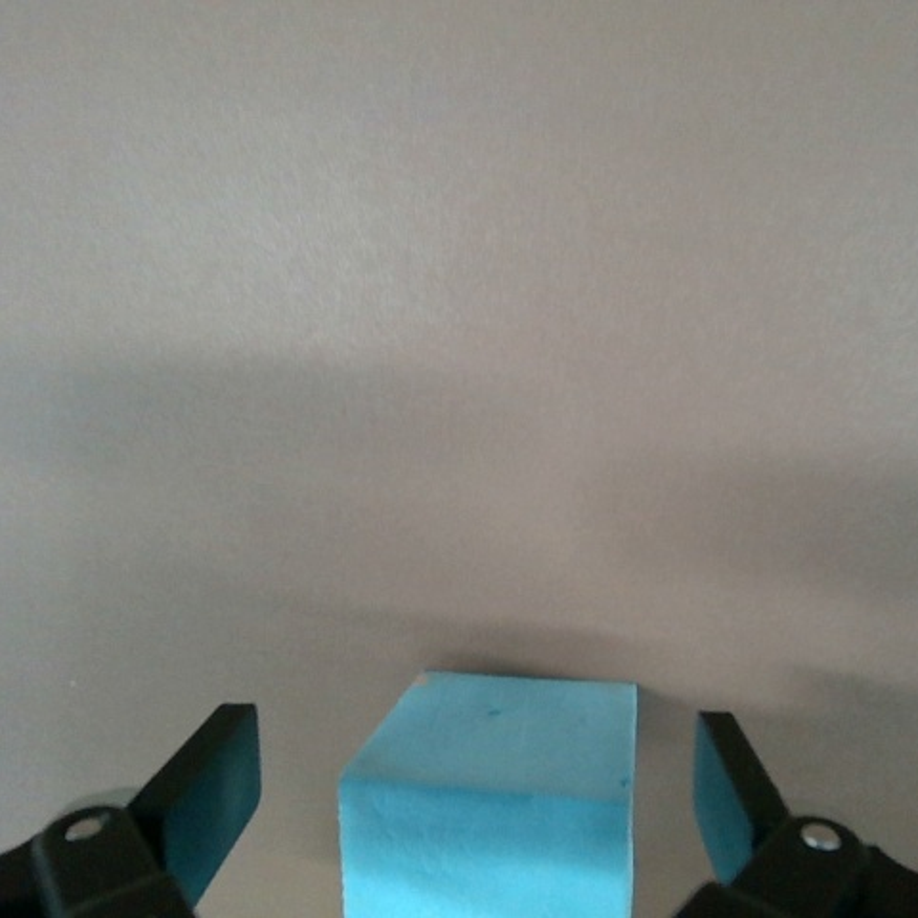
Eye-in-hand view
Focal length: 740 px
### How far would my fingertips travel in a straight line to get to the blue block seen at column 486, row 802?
1.6 centimetres.

